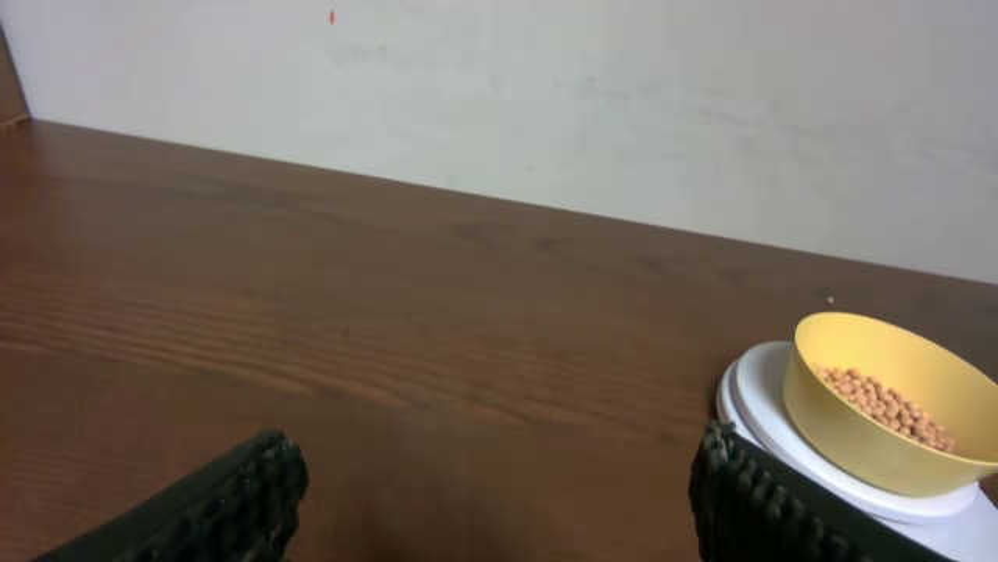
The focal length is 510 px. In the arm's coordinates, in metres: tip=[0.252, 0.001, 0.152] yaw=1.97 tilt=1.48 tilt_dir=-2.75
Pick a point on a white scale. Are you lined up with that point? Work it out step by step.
White scale: pixel (947, 522)
Where the gripper would land if lowered vertically: below the image
Gap right in the image: about 0.272 m
Gap up in the image: about 0.105 m
Image right, in the arm's axes = (cos(yaw), sin(yaw)) = (cos(1.97), sin(1.97)) = (-0.389, 0.921)
Image up, in the arm's axes = (-sin(yaw), cos(yaw)) = (-0.921, -0.389)
Move = gap right * image right + gap up * image up = 0.272 * (-0.389, 0.921) + 0.105 * (-0.921, -0.389) = (-0.203, 0.210) m
Target = tip + move = (0.252, 0.001) + (-0.203, 0.210) = (0.049, 0.211) m
Length of the move = sqrt((-0.203)^2 + 0.210^2) = 0.292 m
Lined up (within 0.02 m)? 0.292 >= 0.02, so no
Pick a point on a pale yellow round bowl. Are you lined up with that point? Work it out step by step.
Pale yellow round bowl: pixel (844, 341)
Where the gripper would land if lowered vertically: below the image
Gap right in the image: about 0.251 m
Gap up in the image: about 0.208 m
Image right, in the arm's axes = (cos(yaw), sin(yaw)) = (cos(1.97), sin(1.97)) = (-0.389, 0.921)
Image up, in the arm's axes = (-sin(yaw), cos(yaw)) = (-0.921, -0.389)
Move = gap right * image right + gap up * image up = 0.251 * (-0.389, 0.921) + 0.208 * (-0.921, -0.389) = (-0.289, 0.150) m
Target = tip + move = (0.252, 0.001) + (-0.289, 0.150) = (-0.037, 0.151) m
Length of the move = sqrt((-0.289)^2 + 0.150^2) = 0.326 m
Lined up (within 0.02 m)? 0.326 >= 0.02, so no
